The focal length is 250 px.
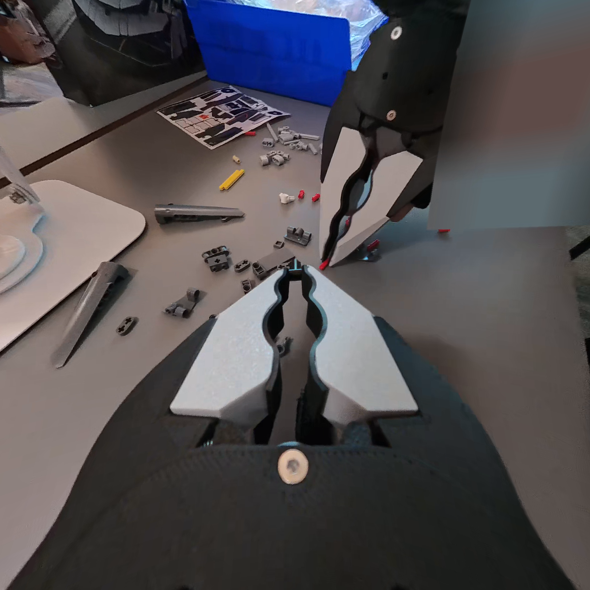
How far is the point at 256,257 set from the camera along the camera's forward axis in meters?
0.233

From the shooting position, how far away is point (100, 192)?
281 mm

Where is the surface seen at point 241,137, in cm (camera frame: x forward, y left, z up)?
(35.5, 7.7, 22.6)

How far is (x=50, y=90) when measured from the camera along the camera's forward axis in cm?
227.8

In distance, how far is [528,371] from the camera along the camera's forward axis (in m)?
0.178

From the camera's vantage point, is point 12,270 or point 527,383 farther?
point 12,270

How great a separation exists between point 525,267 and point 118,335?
357 millimetres

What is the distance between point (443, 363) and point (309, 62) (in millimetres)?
454

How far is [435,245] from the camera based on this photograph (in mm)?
246

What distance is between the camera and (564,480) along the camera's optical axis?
144 mm

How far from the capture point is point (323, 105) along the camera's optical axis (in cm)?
41.8

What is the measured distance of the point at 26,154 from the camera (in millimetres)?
321

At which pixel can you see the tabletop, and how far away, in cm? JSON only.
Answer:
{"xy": [447, 319], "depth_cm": 20.0}

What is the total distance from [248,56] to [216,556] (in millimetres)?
572

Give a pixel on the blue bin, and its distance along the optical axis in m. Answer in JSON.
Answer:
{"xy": [271, 54], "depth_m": 0.389}

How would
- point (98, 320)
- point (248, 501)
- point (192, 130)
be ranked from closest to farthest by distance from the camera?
point (248, 501) → point (98, 320) → point (192, 130)

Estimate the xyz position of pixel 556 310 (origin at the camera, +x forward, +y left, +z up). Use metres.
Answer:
(0.206, -0.217, -0.013)

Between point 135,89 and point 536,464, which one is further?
point 135,89

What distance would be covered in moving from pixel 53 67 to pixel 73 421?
20.70 inches
